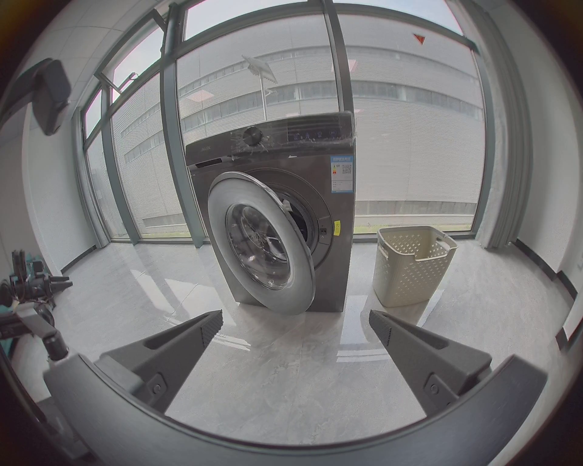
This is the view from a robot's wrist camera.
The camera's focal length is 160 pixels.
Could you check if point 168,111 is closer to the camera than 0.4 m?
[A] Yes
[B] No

[B] No

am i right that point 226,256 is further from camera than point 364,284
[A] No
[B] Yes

[A] No

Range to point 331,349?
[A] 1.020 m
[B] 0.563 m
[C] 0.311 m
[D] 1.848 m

[B] 0.563 m

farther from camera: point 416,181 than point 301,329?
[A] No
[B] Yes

[B] Yes

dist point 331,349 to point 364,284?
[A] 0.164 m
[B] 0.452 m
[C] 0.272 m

[B] 0.452 m

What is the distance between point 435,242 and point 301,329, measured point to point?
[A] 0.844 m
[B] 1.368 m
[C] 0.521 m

[A] 0.844 m

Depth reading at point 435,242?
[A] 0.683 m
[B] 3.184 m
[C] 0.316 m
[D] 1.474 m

[A] 0.683 m

